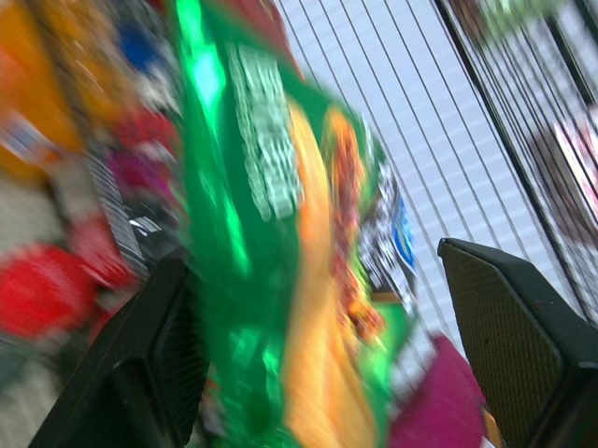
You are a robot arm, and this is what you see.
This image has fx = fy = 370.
Any idea how far point x=150, y=304 is from point x=465, y=247 in m? Format: JSON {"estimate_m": 0.07}
Any idea how far point x=569, y=321 is from point x=547, y=371 in m? Format: JSON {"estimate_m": 0.01}
Any idea how far point x=516, y=321 is from point x=450, y=245 in m? Format: JSON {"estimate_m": 0.03}
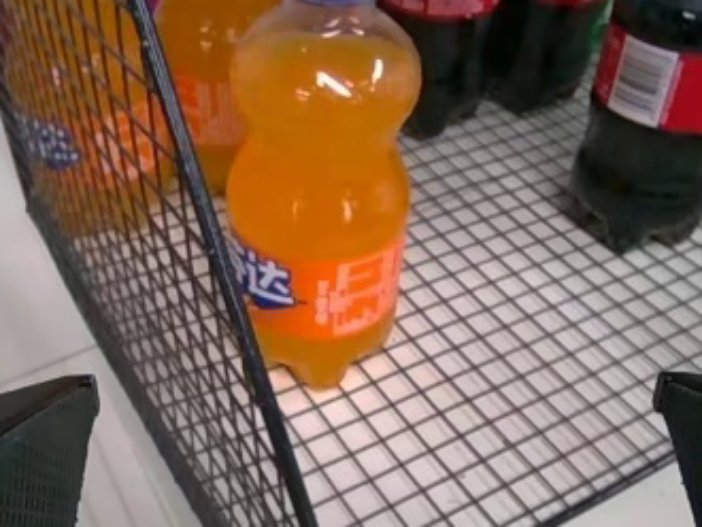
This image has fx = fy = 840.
Any idea how far point x=626, y=470 is from point x=692, y=449 in m? Format: JSON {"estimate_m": 0.20}
Any idea how far point x=315, y=88 is from point x=690, y=279 in m? Format: JSON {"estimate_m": 0.21}
Any idea how far point x=315, y=224 is from point x=471, y=103 in m? Format: JSON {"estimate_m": 0.20}
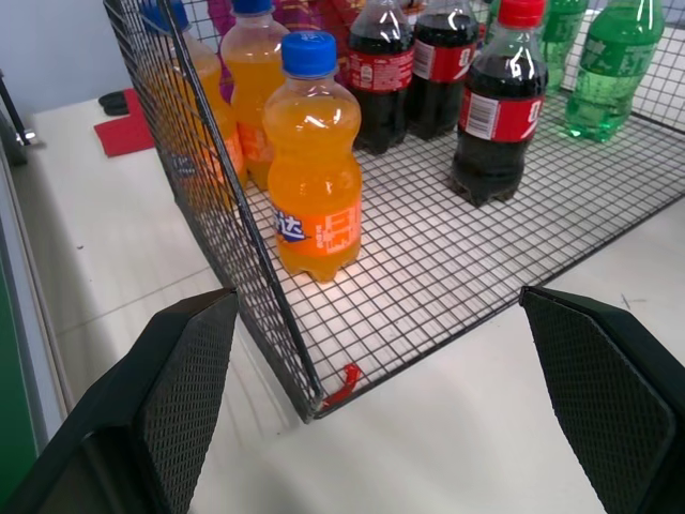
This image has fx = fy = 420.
Any idea how far point x=405, y=284 is from point x=274, y=420 in m? Format: JSON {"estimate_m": 0.13}
Any idea how far point x=462, y=51 is from point x=279, y=30 in m? Format: JSON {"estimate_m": 0.17}
Any idea how far point x=271, y=55 is from point x=466, y=448 in m? Format: JSON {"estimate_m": 0.28}
